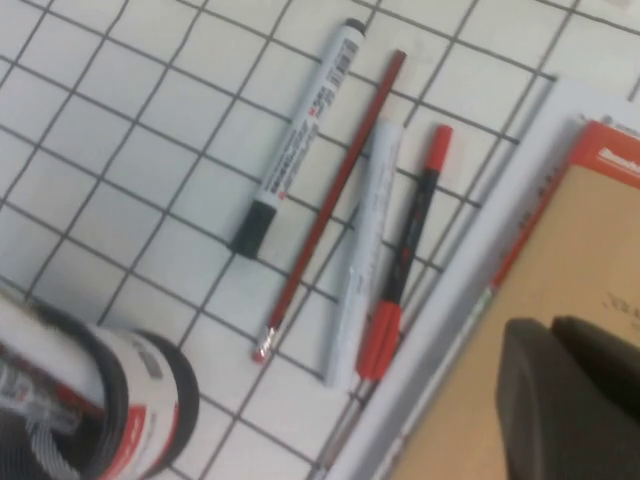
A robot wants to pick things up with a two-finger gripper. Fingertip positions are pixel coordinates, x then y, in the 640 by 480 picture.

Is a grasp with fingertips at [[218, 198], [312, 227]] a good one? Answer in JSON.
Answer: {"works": true}

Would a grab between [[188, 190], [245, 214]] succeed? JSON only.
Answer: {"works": false, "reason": "misses"}

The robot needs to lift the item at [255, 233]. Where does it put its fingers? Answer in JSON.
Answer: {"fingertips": [[231, 206], [290, 233]]}

